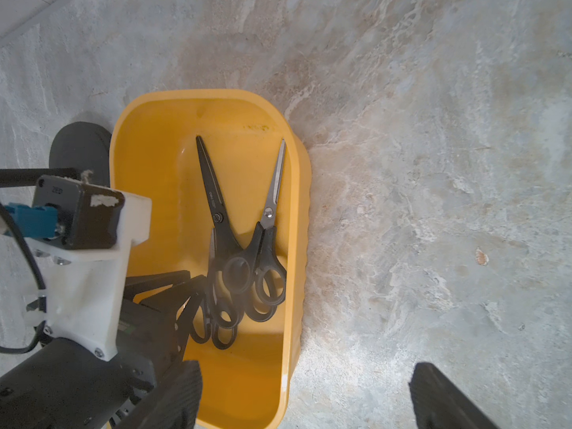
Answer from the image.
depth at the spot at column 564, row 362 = 17.3cm
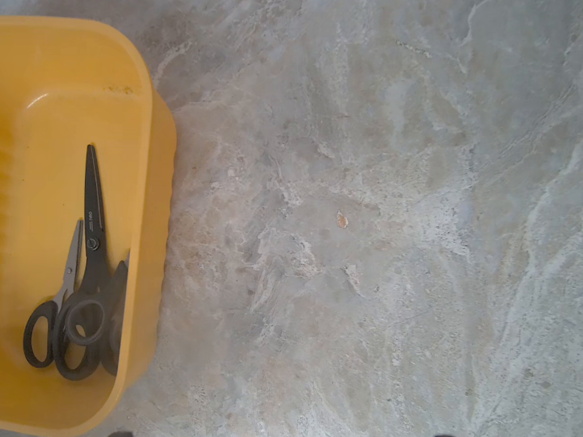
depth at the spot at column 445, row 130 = 25.6cm
